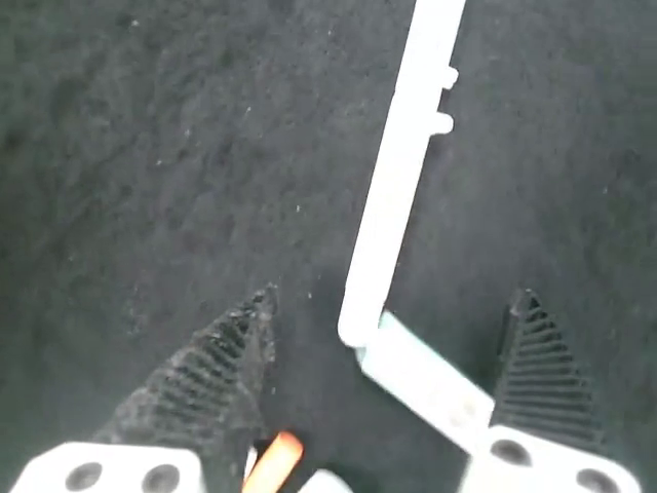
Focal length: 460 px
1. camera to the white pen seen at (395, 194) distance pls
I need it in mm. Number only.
139
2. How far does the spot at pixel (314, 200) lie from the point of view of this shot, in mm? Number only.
143
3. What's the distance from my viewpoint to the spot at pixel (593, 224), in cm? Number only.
14.8
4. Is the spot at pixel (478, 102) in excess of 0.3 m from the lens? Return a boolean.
False
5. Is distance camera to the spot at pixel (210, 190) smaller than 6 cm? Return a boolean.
False
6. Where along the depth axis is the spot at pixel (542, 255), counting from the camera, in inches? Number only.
5.9
